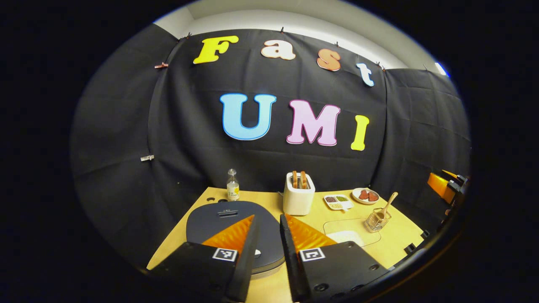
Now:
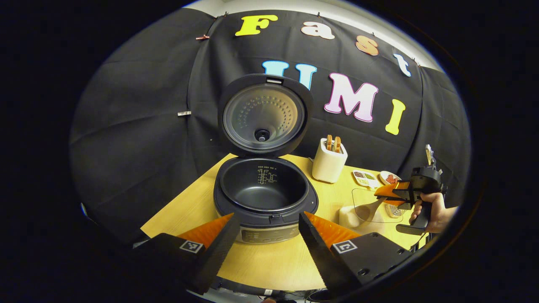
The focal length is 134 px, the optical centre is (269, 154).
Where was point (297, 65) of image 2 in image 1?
[256, 97]
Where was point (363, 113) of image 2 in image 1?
[327, 138]
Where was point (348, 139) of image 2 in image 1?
[314, 167]
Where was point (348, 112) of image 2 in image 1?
[311, 141]
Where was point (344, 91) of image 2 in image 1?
[305, 119]
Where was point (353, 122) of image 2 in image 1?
[317, 149]
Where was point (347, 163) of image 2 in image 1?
[317, 191]
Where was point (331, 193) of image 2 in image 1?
hidden
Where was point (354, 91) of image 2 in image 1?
[316, 117]
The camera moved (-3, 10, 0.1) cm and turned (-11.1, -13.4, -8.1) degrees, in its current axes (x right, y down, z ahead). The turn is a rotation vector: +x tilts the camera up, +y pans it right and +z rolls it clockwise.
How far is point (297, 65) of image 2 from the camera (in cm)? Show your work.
In image 1: (256, 97)
Lens distortion: too large to triangulate
Depth ≈ 64.2 cm
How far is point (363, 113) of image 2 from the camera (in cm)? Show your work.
In image 1: (327, 138)
Lens distortion: too large to triangulate
Depth ≈ 67.6 cm
